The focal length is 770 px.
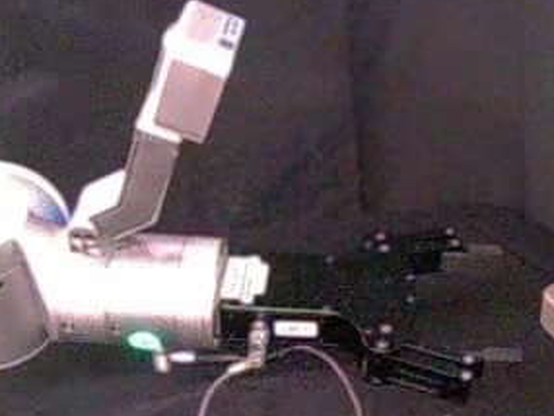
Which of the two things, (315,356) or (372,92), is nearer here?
(315,356)

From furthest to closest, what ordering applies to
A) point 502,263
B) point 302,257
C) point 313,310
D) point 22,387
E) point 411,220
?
1. point 411,220
2. point 502,263
3. point 22,387
4. point 302,257
5. point 313,310

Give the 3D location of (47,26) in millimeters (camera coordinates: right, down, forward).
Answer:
(-209, -168, 759)

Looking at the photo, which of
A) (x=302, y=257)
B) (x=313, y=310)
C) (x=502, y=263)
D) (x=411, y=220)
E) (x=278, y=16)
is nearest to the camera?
(x=313, y=310)

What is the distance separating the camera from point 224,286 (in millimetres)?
384

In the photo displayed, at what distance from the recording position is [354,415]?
0.48 metres

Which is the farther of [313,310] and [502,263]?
[502,263]

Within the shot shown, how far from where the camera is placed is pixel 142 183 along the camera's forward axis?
0.34 m

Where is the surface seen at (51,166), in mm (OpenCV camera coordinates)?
(-221, -41, 809)

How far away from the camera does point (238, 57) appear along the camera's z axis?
0.78m

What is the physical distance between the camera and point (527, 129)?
2.720 ft

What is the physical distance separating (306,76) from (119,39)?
18.1 cm

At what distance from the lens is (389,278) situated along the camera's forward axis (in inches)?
15.56

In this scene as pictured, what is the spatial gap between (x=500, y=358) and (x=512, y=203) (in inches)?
21.28

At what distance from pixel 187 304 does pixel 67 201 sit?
0.48 metres

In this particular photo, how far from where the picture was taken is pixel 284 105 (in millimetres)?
800

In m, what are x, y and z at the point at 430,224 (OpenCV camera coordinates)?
(0.169, 0.018, 0.830)

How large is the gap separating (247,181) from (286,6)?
18.6 cm

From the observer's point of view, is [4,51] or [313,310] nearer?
[313,310]

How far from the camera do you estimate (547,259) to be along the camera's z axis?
71.8 centimetres

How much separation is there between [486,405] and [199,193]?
43.5cm

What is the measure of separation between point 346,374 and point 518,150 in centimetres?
42.8

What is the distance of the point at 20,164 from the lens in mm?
807
